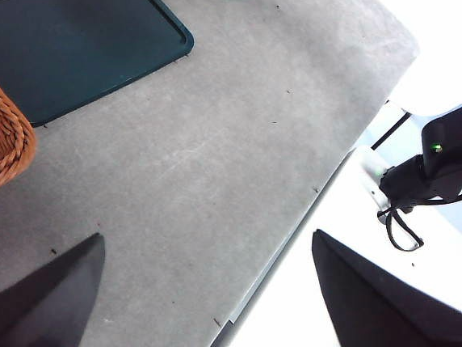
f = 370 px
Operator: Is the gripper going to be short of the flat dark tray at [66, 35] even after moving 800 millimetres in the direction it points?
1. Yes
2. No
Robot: 2
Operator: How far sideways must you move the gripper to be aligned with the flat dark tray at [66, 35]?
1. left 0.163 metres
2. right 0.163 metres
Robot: 1
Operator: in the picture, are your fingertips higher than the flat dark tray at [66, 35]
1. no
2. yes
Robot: 1
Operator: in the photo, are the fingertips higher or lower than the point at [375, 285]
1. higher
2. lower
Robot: 1
